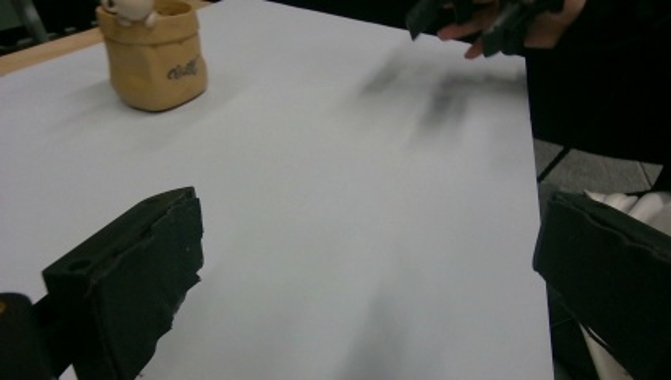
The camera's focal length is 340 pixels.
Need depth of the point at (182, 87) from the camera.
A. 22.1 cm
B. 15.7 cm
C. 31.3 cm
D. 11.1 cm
C. 31.3 cm
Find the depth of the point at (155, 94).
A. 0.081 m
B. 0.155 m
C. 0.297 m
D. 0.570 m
C. 0.297 m
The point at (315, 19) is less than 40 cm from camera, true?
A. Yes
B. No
B. No
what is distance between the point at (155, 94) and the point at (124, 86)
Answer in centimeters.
2.7 cm
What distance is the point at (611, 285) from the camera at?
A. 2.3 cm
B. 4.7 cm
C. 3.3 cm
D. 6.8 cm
D. 6.8 cm
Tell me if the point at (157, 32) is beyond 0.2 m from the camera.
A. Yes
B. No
A. Yes
